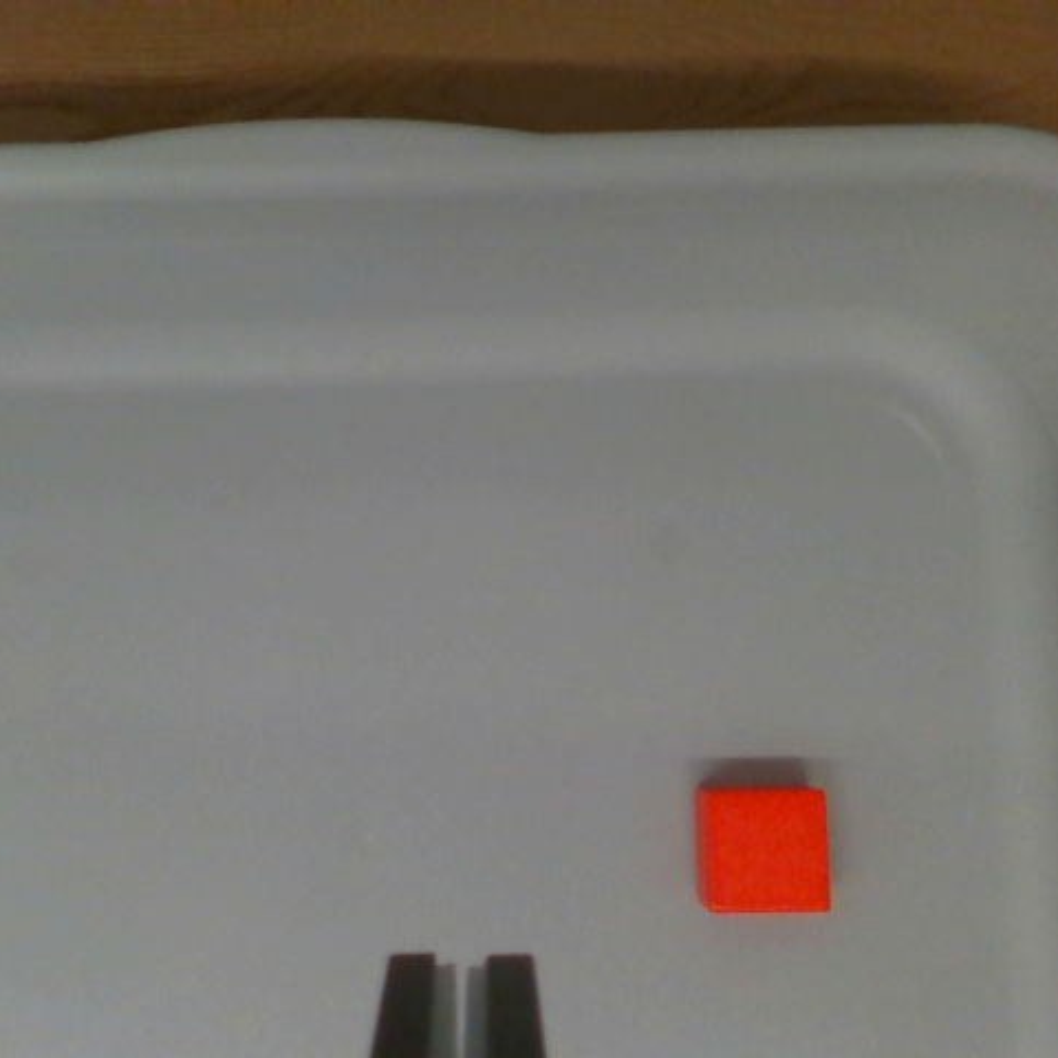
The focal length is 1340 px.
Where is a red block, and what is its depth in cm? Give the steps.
Position in the image: (761, 838)
Endpoints: (699, 850), (827, 850)
Apparent size = 827 - 699 = 128 px
Actual size ≈ 4.7 cm
Distance from the camera = focal length * actual size / apparent size = 1340 * 4.7 / 128 = 49.2 cm
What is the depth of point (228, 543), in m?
0.520
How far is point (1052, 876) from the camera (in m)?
0.514
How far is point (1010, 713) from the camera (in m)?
0.521
